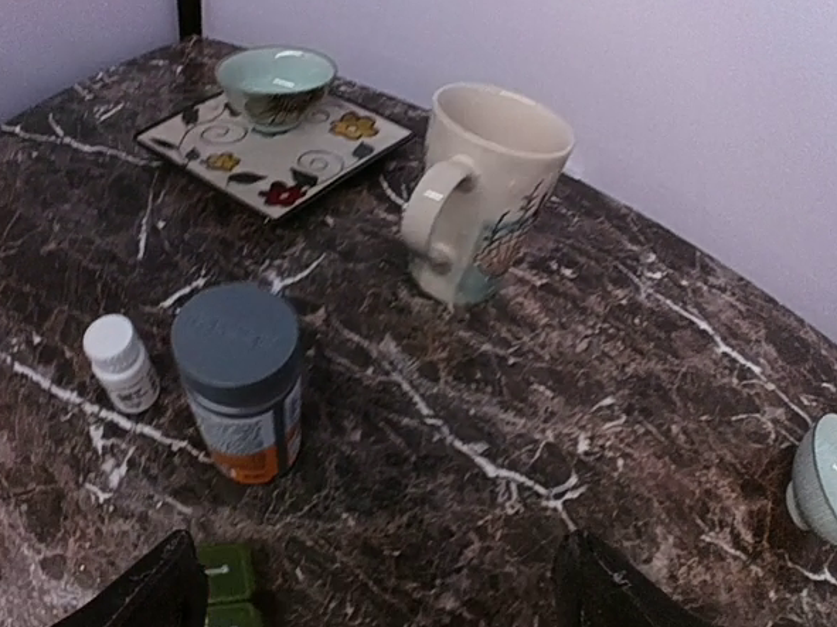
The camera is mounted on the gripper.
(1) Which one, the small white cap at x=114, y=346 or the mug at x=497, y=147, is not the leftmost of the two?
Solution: The mug.
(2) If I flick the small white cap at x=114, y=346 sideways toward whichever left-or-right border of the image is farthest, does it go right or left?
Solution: Right.
